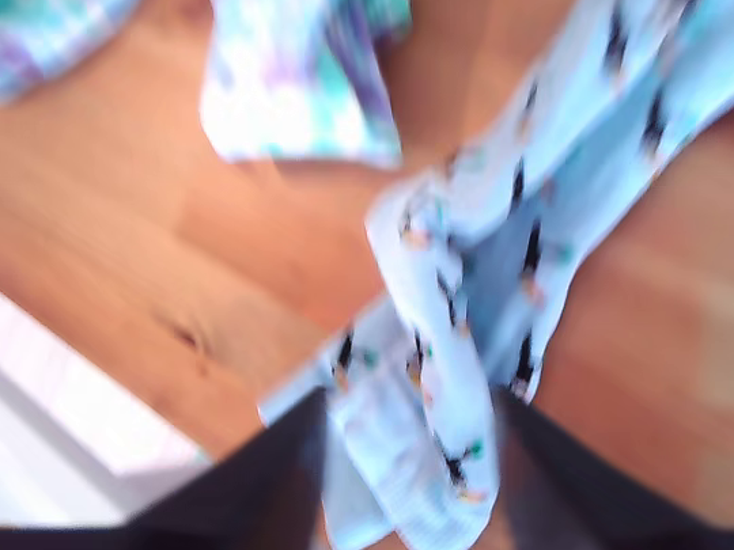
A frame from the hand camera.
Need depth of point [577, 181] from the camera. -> The depth is 8.9in.
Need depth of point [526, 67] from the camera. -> The depth is 10.1in.
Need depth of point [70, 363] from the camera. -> The depth is 14.2in.
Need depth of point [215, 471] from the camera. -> The depth is 3.7in.
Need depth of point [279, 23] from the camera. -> The depth is 9.8in.
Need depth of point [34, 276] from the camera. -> The depth is 14.8in.
